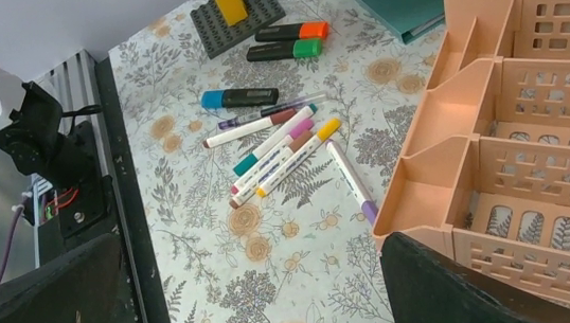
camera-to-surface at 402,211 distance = 44cm
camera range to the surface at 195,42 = 72cm
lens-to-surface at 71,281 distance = 10cm
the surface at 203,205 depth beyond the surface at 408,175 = 9cm
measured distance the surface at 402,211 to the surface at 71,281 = 37cm
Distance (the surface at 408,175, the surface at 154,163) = 33cm
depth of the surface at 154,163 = 60cm
